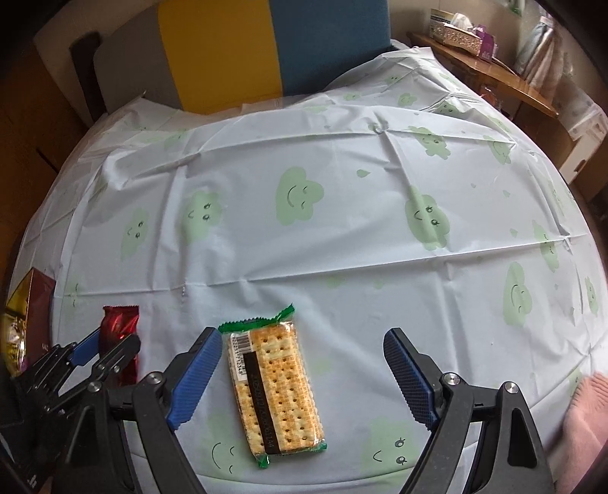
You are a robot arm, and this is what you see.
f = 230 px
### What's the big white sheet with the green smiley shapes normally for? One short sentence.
It covers a surface to protect it and decorate it.

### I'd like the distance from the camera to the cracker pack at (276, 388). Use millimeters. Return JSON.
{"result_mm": 133}

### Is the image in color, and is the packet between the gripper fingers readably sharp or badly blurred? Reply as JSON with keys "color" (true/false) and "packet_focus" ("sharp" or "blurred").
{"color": true, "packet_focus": "sharp"}

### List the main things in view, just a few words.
crackers, red wrapper, printed cover, gripper fingers, striped headboard or seat back, wooden table, basket

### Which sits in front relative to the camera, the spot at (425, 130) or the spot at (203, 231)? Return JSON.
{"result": "spot at (203, 231)"}

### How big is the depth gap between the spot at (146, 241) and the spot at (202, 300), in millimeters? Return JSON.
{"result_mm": 31}

